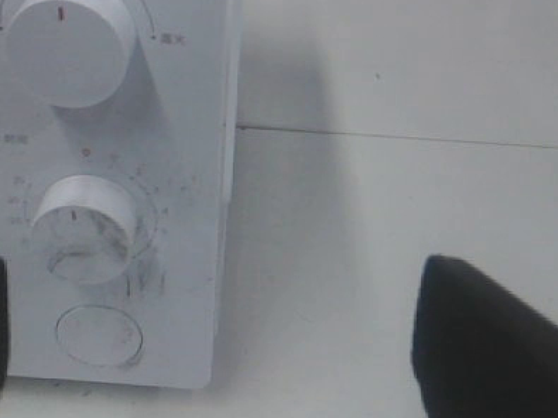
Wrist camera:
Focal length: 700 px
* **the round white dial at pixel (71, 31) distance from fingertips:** 11.1 cm
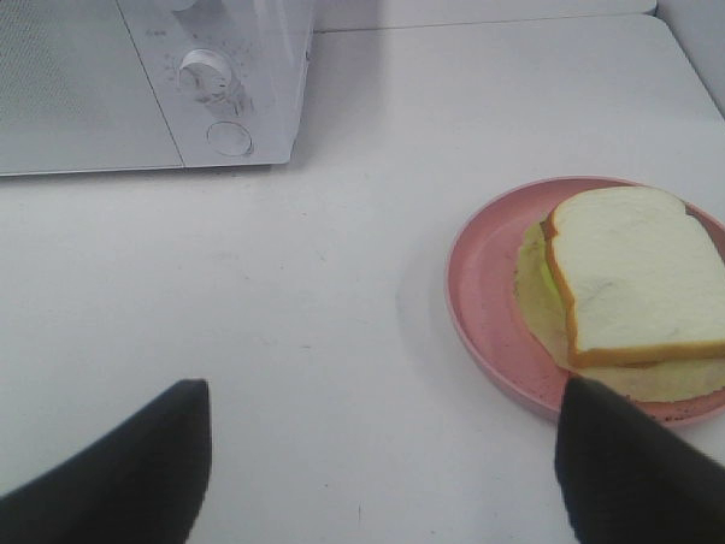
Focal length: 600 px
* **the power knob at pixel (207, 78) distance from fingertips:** 38.0 cm
